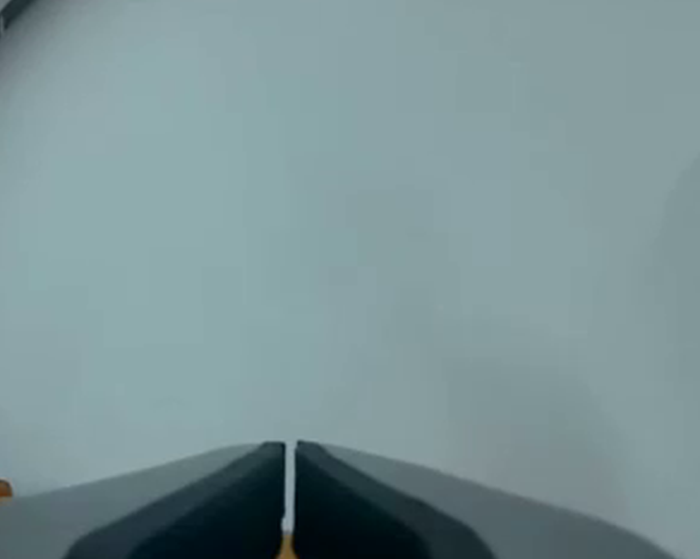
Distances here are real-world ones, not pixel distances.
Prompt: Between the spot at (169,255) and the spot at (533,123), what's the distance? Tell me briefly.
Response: 69.1 centimeters

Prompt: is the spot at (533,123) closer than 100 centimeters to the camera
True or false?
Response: true

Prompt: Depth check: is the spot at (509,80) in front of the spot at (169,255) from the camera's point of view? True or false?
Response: true

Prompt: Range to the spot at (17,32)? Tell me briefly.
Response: The camera is 96.2 centimeters from the spot at (17,32).

